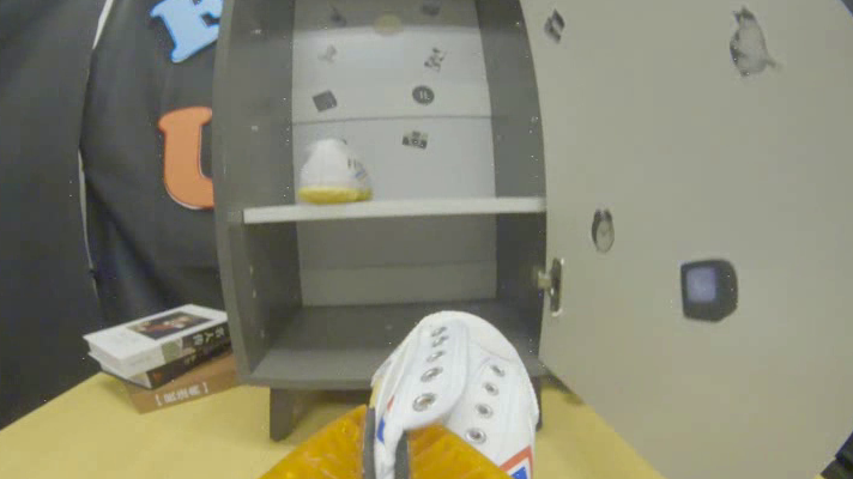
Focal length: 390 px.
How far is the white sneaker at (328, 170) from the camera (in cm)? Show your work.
True size ≈ 6.6 cm
Opposite edges: (299, 173), (364, 168)
Size in the image = √((364 − 299)² + (173 − 168)²) = 65 px
Distance = focal length × true size ÷ size in the image = 390 × 6.6 ÷ 65 = 39.6 cm
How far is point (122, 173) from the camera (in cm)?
83.1
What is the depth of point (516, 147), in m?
0.484
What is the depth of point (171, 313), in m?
0.634
